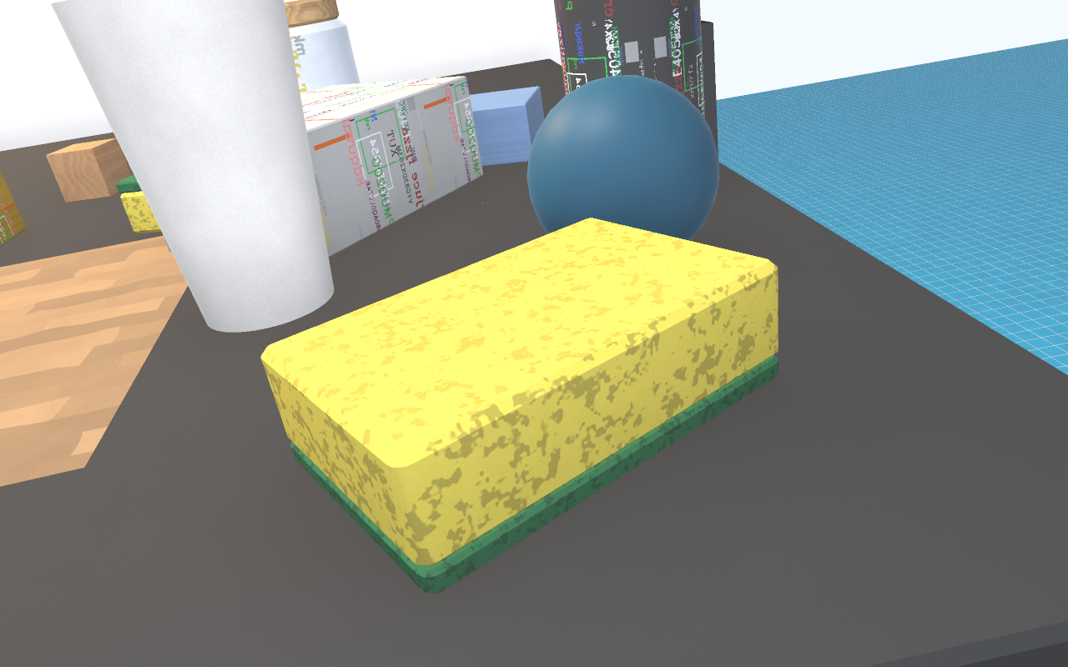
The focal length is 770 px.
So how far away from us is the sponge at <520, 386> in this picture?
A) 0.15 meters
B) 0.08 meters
A
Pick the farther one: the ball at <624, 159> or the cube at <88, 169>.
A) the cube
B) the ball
A
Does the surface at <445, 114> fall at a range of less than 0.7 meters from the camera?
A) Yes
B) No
A
